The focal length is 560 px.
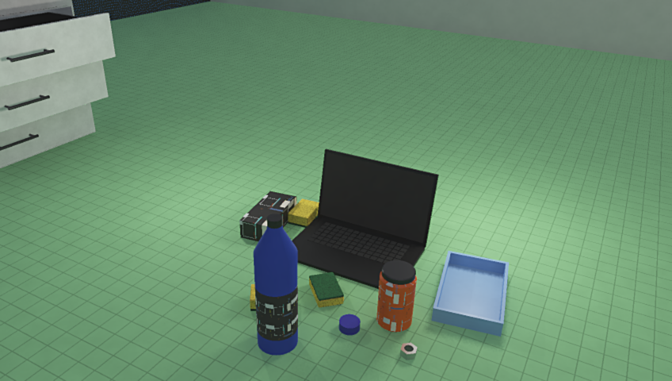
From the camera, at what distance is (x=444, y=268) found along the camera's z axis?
1.41 meters

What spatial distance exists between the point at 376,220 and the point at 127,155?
1.02 metres

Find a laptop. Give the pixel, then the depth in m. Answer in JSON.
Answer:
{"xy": [367, 217], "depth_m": 1.606}

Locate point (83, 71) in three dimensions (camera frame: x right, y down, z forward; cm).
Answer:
(-90.3, -42.7, 199.7)

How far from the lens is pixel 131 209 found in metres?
1.71

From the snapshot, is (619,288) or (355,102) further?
(355,102)

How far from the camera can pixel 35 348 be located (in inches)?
46.38

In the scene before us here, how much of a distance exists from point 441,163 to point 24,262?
138.4 centimetres

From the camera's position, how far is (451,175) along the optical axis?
1989mm

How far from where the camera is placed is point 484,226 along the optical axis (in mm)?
1677

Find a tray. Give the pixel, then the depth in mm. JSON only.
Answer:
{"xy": [472, 293], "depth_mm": 1383}

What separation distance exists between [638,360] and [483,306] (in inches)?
13.28

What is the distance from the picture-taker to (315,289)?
4.398ft

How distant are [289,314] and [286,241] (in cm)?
16.5

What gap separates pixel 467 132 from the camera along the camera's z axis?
236.7 centimetres

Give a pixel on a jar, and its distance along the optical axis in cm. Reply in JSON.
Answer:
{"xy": [396, 295], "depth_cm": 120.1}

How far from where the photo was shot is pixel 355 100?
270.2cm

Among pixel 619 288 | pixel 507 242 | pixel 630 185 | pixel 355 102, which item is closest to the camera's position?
pixel 619 288

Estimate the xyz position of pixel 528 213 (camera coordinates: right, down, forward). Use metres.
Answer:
(0.604, 0.073, 1.753)

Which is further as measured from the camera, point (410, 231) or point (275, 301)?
point (410, 231)

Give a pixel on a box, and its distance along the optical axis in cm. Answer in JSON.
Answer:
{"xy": [263, 209], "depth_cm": 161.5}
